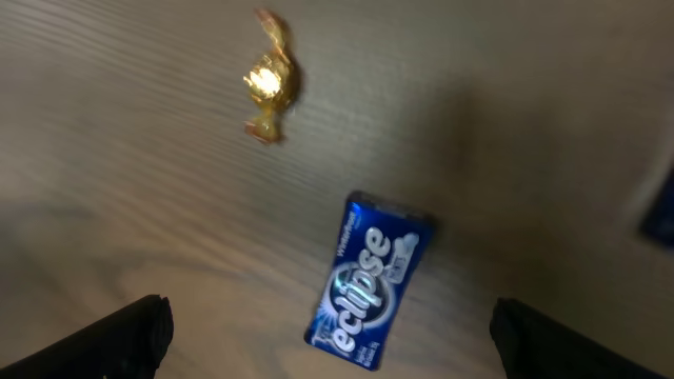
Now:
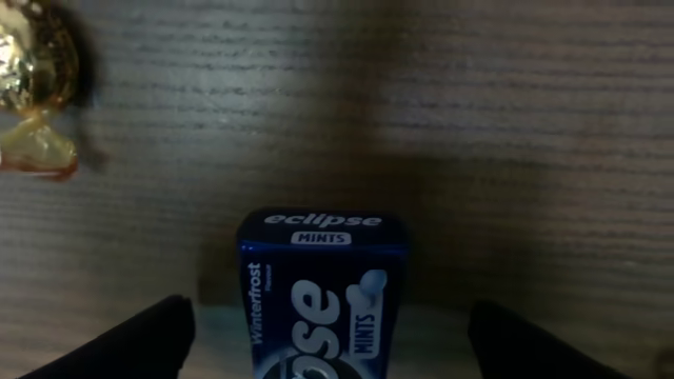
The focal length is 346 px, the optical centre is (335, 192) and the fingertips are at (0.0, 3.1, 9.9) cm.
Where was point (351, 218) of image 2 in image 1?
[408, 208]
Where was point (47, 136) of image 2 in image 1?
[271, 122]
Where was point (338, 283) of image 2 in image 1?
[392, 235]
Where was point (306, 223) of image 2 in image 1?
[383, 204]
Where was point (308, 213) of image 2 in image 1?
[384, 200]
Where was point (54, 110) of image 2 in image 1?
[278, 111]
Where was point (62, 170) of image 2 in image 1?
[269, 140]
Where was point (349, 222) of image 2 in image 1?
[405, 210]
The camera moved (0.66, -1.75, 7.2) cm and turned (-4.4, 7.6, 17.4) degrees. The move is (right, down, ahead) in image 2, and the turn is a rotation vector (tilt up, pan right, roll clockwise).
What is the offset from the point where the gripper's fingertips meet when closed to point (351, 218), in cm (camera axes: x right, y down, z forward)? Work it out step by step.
Same point in image 1: (408, 208)
Lens distortion: small
Corrected for the turn = (408, 208) rotated by (4.4, -7.6, -17.4) degrees = (359, 166)
Parallax in y = 166 − 218 = -52 px
Pixels from centre = 166 − 192 = -26 px
Depth = (focal length × move down − pixels from centre × move ahead) ÷ parallax = (346 × (-1.75) − (-26) × 7.2) ÷ (-52) = (-605.5 − (-187.2)) ÷ (-52) = -418.3 ÷ (-52) = 8.0 cm
Right of the camera = (x − centre x) × depth ÷ focal length = (351 − 335) × 8.0 ÷ 346 = 0.4 cm
Down from the camera = (y − centre y) × depth ÷ focal length = (218 − 192) × 8.0 ÷ 346 = 0.6 cm
From the fingertips = (right, down, depth) − fingertips = (0.4, 0.6, 8.0) − (0.0, 3.1, 9.9) = (0.4, -2.5, -1.9) cm
If I closed now, would that point be between the fingertips? no
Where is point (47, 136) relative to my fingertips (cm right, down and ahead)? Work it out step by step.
Same point in image 1: (271, 122)
Lens distortion: small
Corrected for the turn = (271, 122) rotated by (4.4, -7.6, -17.4) degrees = (198, 122)
Parallax in x = 198 − 47 = 151 px
Pixels from centre = 198 − 335 = -137 px
Depth = (focal length × move right − pixels from centre × move ahead) ÷ parallax = (346 × 0.66 − (-137) × 7.2) ÷ 151 = (228.36 − (-986.4)) ÷ 151 = 1214.76 ÷ 151 = 8.0 cm
Right of the camera = (x − centre x) × depth ÷ focal length = (47 − 335) × 8.0 ÷ 346 = -6.7 cm
Down from the camera = (y − centre y) × depth ÷ focal length = (136 − 192) × 8.0 ÷ 346 = -1.3 cm
From the fingertips = (right, down, depth) − fingertips = (-6.7, -1.3, 8.0) − (0.0, 3.1, 9.9) = (-6.7, -4.4, -1.9) cm
If I closed now, would that point be between the fingertips? no
